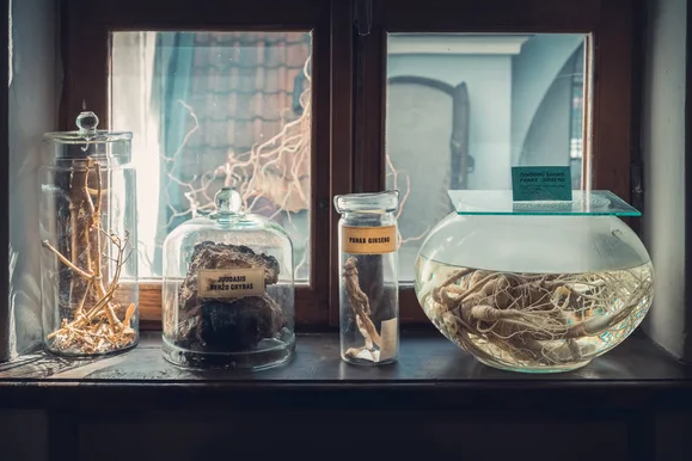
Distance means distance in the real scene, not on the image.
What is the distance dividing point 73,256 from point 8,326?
153mm

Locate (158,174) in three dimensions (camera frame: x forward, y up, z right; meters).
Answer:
(1.43, 0.10, -0.34)

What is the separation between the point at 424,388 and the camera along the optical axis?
116 centimetres

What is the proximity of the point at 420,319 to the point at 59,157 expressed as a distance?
27.2 inches

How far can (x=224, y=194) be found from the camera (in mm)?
1265

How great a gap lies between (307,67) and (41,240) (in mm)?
554

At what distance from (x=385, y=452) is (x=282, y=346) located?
234mm

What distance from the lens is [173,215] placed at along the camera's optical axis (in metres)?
1.44

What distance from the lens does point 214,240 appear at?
1.32 meters

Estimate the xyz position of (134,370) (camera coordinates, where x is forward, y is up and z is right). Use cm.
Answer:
(121, -22, -33)

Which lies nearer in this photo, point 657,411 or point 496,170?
point 657,411

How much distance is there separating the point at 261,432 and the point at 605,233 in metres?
0.62

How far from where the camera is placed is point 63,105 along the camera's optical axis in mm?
1407

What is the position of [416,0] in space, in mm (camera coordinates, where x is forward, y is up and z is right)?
(1393, 409, 125)

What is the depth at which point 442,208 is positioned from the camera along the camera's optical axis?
1.43 meters

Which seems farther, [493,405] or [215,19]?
[215,19]

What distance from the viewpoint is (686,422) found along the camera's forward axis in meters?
1.19

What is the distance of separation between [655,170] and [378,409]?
0.63 m

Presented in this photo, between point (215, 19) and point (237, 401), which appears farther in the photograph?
point (215, 19)

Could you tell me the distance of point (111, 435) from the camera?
127 cm

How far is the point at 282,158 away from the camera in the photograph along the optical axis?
1428 mm
